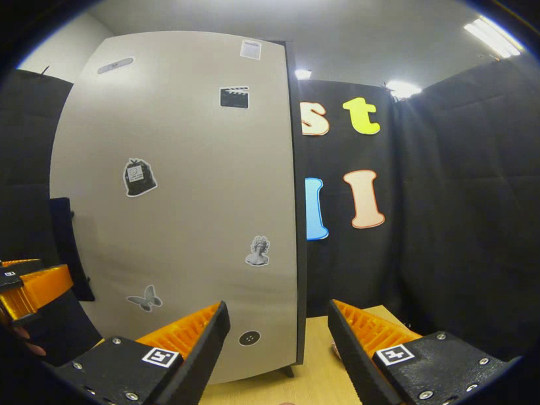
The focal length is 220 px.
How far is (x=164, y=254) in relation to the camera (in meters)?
0.230

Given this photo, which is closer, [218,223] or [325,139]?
[218,223]

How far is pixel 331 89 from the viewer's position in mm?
1076

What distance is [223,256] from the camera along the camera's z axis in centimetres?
27.0

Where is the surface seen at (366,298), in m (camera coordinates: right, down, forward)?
(0.472, 0.533, 0.853)

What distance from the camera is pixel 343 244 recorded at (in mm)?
899

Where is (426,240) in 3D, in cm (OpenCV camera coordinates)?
(73.8, 19.9, 77.9)

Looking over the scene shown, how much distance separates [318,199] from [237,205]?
685 mm

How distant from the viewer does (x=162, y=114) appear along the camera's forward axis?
218 mm

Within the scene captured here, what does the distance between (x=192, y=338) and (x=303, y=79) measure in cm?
141.5

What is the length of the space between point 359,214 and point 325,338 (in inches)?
24.84

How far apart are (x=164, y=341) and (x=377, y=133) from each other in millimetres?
1243

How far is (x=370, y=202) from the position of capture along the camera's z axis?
0.929 m

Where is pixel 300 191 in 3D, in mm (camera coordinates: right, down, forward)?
(49, -20, 330)

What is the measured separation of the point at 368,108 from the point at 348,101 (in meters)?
0.128

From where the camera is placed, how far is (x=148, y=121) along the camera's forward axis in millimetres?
211

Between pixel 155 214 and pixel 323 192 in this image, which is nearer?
pixel 155 214

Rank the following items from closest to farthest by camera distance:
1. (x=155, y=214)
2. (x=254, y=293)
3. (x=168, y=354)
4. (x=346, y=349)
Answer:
(x=168, y=354)
(x=346, y=349)
(x=155, y=214)
(x=254, y=293)

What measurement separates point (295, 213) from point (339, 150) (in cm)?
79.2

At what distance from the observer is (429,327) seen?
634 millimetres

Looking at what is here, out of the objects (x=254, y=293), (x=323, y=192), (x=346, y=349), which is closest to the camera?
(x=346, y=349)

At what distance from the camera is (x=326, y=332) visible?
1.919 feet

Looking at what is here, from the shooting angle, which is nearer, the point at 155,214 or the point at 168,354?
the point at 168,354
